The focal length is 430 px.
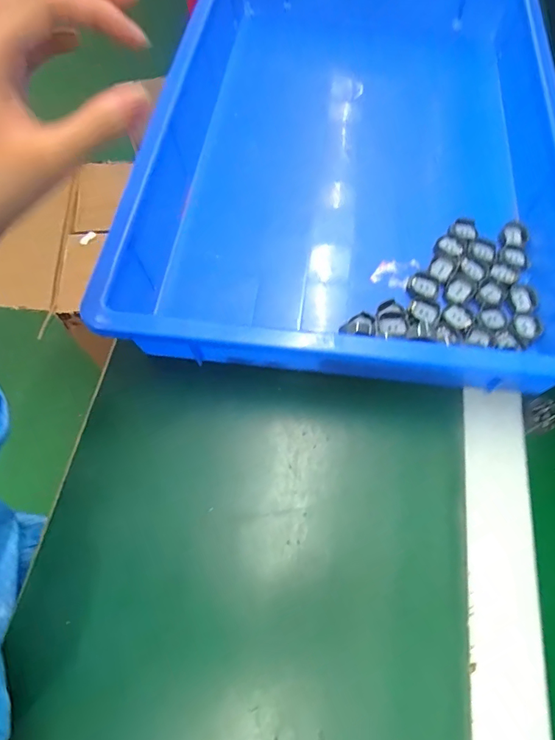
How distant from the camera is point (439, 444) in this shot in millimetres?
332

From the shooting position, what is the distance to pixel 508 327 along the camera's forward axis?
355 millimetres

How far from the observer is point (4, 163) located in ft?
0.710

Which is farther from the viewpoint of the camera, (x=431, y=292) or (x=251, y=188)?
(x=251, y=188)

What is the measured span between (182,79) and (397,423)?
0.371 meters

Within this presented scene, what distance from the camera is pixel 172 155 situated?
40.2 cm

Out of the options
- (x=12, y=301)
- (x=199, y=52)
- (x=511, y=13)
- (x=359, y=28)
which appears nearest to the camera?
(x=199, y=52)

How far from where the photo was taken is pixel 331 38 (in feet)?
1.876

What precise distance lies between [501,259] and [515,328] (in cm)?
7.5

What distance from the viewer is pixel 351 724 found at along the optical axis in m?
0.278

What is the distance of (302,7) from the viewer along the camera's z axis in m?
0.561

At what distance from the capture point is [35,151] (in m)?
0.216

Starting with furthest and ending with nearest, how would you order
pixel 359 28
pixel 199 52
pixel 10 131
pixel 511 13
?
pixel 359 28
pixel 511 13
pixel 199 52
pixel 10 131

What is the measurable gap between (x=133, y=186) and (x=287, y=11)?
1.298ft

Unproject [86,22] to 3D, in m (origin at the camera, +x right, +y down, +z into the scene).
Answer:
(-0.086, -0.160, 0.213)

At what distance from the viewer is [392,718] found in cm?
27.0

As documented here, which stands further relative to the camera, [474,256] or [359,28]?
[359,28]

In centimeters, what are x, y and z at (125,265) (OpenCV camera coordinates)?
(-10.9, -7.7, 33.7)

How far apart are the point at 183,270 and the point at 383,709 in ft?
1.209

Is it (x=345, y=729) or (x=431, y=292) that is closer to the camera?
(x=345, y=729)

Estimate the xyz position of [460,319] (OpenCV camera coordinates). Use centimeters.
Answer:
(16.1, -4.3, 35.9)

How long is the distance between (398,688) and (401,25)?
719 mm

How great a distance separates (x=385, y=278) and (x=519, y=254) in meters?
0.132
